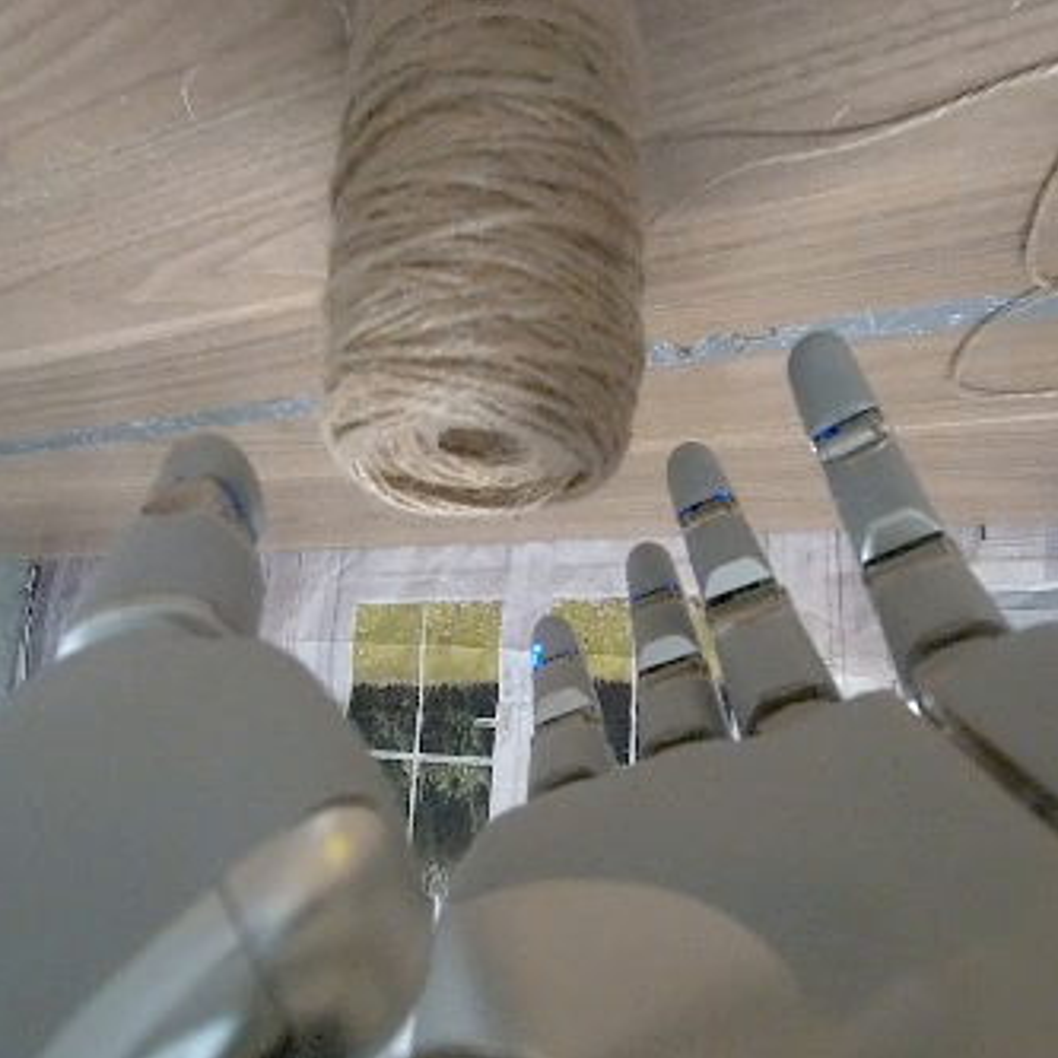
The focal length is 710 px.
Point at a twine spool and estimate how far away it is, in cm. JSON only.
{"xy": [484, 278], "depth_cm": 12.5}
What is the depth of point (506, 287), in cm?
12.5
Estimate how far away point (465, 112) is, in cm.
13.2
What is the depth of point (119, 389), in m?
0.383
